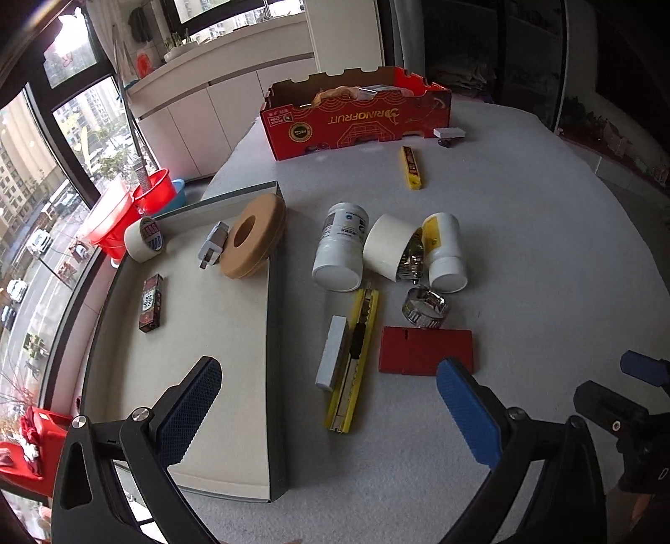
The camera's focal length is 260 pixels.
Q: From the camera's view, the space between the white plug adapter and the flat red card @ (x=425, y=350) lies on which side of the white plug adapter, left or right?
Options: left | right
A: right
Q: To approach the yellow utility knife @ (x=354, y=360) from the side away from the white plug adapter, do I come in from the left or right, in the camera view?
Options: right | left
A: right
Q: Sorting objects by depth in ascending order, with depth measured from the camera, which comes last, the small yellow knife @ (x=411, y=168) or the grey block @ (x=333, y=352)?
Options: the grey block | the small yellow knife
A: the small yellow knife
Q: As a diptych made by cutting this image in two, which panel shows the small dark red box @ (x=151, y=304), right or left?
Options: left | right
A: left
